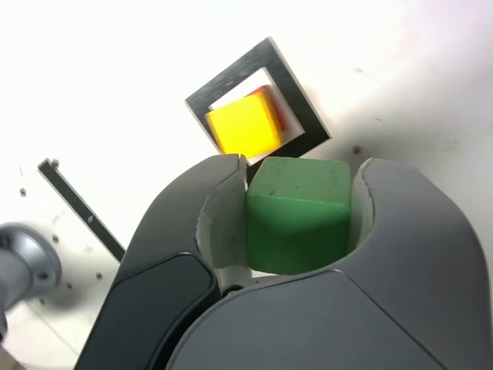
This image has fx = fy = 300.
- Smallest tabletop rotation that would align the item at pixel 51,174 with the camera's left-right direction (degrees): 54°
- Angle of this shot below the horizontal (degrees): 69°
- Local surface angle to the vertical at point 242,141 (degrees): 88°
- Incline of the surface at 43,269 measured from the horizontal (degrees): 29°
